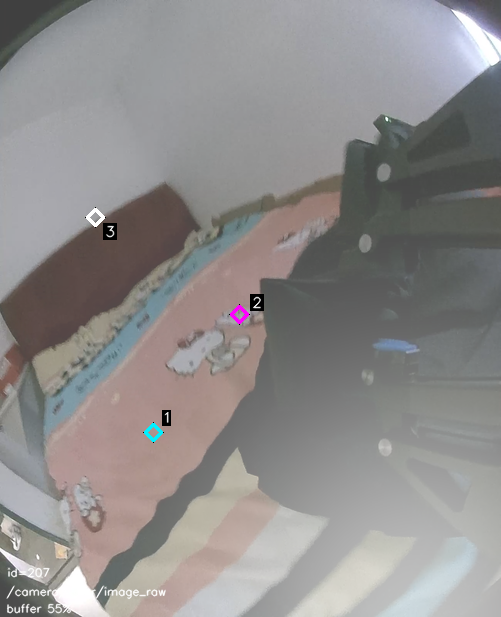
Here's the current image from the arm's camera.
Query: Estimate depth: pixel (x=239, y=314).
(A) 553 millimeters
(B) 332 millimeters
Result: A
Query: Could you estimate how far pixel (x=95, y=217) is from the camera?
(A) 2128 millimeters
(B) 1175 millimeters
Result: B
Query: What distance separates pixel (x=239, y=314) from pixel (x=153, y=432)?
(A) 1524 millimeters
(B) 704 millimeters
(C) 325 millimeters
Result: C
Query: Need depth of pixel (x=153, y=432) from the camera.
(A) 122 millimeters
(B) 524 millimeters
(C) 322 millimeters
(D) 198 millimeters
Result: C
